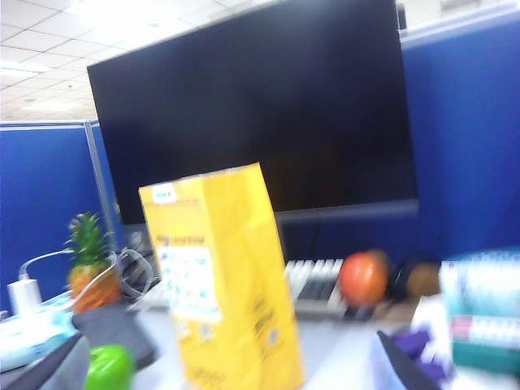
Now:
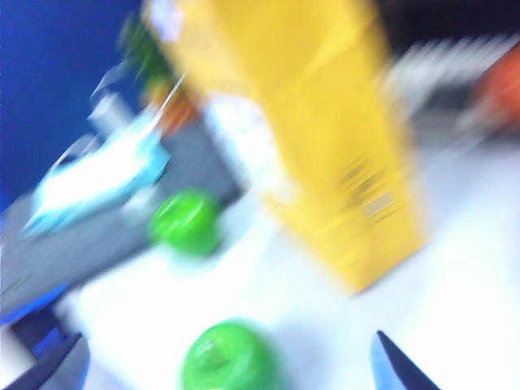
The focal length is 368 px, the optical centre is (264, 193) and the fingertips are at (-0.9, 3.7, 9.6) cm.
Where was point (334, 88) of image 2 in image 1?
[255, 244]
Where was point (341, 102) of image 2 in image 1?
[257, 254]
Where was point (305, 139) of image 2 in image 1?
[234, 271]
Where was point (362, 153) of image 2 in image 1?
[265, 291]
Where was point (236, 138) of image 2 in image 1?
[178, 283]
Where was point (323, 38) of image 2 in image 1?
[253, 214]
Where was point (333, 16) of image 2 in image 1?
[259, 203]
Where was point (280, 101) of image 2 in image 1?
[225, 244]
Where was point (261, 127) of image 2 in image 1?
[205, 265]
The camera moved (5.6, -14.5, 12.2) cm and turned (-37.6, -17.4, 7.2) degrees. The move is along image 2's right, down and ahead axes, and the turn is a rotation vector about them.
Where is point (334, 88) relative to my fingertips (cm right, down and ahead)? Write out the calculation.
Same point in image 1: (255, 244)
Lens distortion: small
Without the rotation = (255, 244) rotated by (37.6, 17.4, -7.2) degrees = (371, -30)
Shift in y = -30 − 88 = -118 px
Pixels from centre = -30 − 193 = -223 px
Depth = (focal length × move down − pixels from centre × move ahead) ÷ shift = (368 × (-14.5) − (-223) × 12.2) ÷ (-118) = (-5336 − (-2720.6)) ÷ (-118) = -2615.4 ÷ (-118) = 22.2 cm
Right of the camera = (x − centre x) × depth ÷ focal length = (334 − 264) × 22.2 ÷ 368 = 4.2 cm
Down from the camera = (y − centre y) × depth ÷ focal length = (88 − 193) × 22.2 ÷ 368 = -6.3 cm
Offset = (right, down, depth) − fingertips = (4.2, -6.3, 22.2) − (-0.9, 3.7, 9.6) = (5.1, -10.0, 12.6) cm
Would the fingertips close on that exact spot? no
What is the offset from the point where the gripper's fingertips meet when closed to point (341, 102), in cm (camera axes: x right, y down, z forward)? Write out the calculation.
Same point in image 1: (257, 254)
Lens distortion: small
Without the rotation = (257, 254) rotated by (37.6, 17.4, -7.2) degrees = (374, -17)
Shift in y = -17 − 102 = -119 px
Pixels from centre = -17 − 193 = -210 px
Depth = (focal length × move down − pixels from centre × move ahead) ÷ shift = (368 × (-14.5) − (-210) × 12.2) ÷ (-119) = (-5336 − (-2562)) ÷ (-119) = -2774 ÷ (-119) = 23.3 cm
Right of the camera = (x − centre x) × depth ÷ focal length = (341 − 264) × 23.3 ÷ 368 = 4.9 cm
Down from the camera = (y − centre y) × depth ÷ focal length = (102 − 193) × 23.3 ÷ 368 = -5.8 cm
Offset = (right, down, depth) − fingertips = (4.9, -5.8, 23.3) − (-0.9, 3.7, 9.6) = (5.8, -9.5, 13.7) cm
Would the fingertips close on that exact spot? no
